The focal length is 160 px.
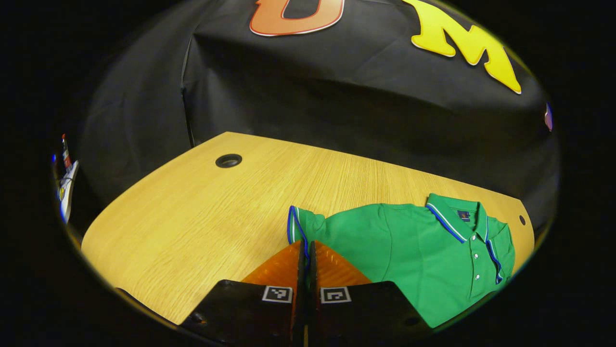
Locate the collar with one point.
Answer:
(457, 221)

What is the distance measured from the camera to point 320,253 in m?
0.118

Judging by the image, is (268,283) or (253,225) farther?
(253,225)

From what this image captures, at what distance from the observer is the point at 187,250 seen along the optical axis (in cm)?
12.9

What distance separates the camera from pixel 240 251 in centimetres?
14.8

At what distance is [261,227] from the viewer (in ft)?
0.600

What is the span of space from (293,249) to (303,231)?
0.127 feet

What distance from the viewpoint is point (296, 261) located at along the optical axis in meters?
0.101

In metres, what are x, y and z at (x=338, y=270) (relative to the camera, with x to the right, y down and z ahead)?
(0.024, 0.078, 0.092)

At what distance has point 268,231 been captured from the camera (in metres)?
0.179

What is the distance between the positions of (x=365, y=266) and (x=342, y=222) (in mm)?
71

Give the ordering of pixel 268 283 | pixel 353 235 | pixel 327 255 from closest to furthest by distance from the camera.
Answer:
1. pixel 268 283
2. pixel 327 255
3. pixel 353 235

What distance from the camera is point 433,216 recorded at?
189mm

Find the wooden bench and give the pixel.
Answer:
(192,217)

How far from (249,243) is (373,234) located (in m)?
0.153

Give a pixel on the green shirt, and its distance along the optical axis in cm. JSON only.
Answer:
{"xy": [409, 250], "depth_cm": 14.4}

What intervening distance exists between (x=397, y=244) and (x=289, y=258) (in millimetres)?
141

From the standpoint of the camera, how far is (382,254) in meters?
0.145

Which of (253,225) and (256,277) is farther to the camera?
(253,225)

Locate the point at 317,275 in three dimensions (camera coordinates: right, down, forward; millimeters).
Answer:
(8, 78, 87)
